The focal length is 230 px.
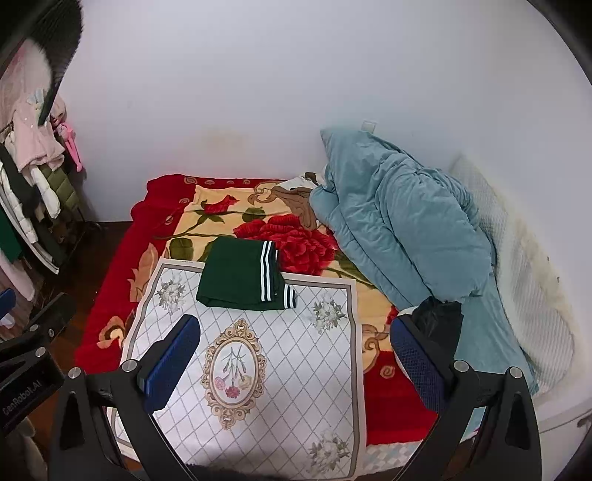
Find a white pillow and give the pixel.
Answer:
(518, 266)

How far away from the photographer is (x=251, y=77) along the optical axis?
80.8 centimetres

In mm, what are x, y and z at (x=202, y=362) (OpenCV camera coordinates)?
(-285, 364, 632)

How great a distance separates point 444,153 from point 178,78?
1.50 meters

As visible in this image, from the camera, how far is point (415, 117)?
34.98 inches

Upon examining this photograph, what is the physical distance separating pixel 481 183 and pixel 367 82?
78.1 centimetres

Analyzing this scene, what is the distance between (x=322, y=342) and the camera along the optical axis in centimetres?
70.8

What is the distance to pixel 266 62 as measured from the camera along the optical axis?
75.3 centimetres

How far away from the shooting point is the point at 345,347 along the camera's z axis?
2.293 feet

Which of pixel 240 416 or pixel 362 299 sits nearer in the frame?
pixel 240 416

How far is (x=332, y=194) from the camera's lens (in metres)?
1.00

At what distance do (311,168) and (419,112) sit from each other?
681 millimetres

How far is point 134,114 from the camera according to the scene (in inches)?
34.49

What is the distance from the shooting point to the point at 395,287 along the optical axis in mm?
758

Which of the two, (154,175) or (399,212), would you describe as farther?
(154,175)

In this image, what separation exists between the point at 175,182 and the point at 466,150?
1737mm

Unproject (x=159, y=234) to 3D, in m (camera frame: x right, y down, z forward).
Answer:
(-0.614, -0.072, 0.937)

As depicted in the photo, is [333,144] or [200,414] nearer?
[200,414]
